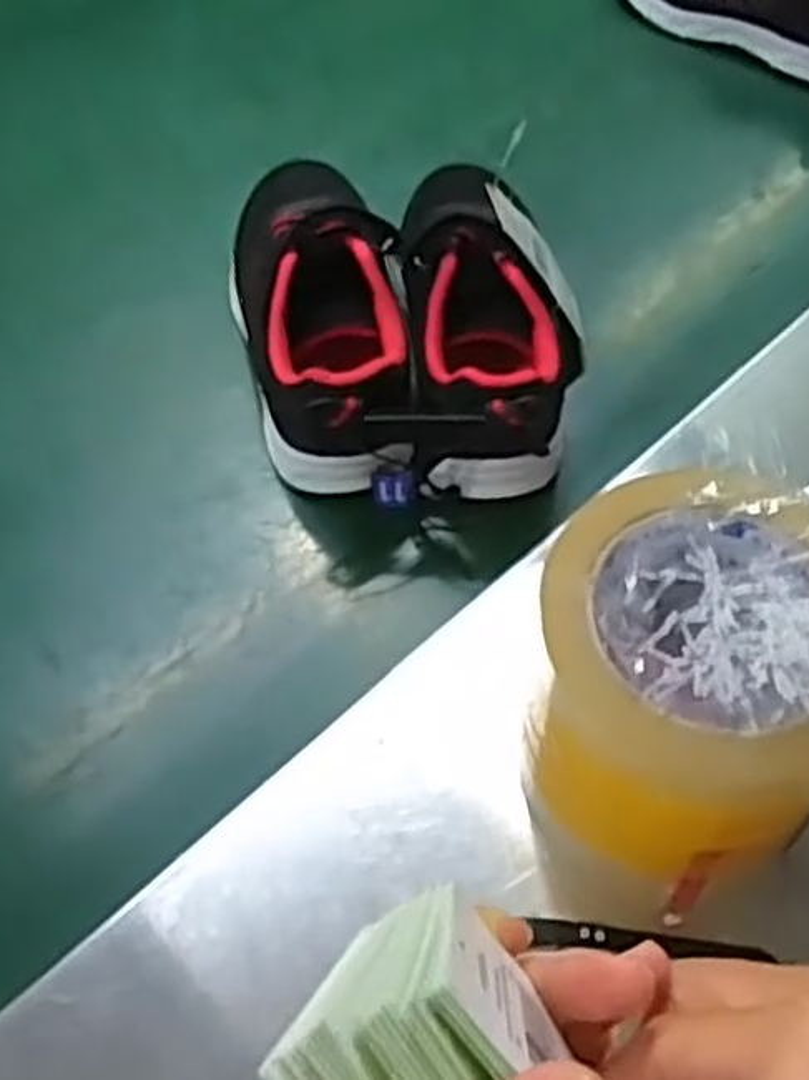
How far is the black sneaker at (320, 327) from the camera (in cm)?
53.0
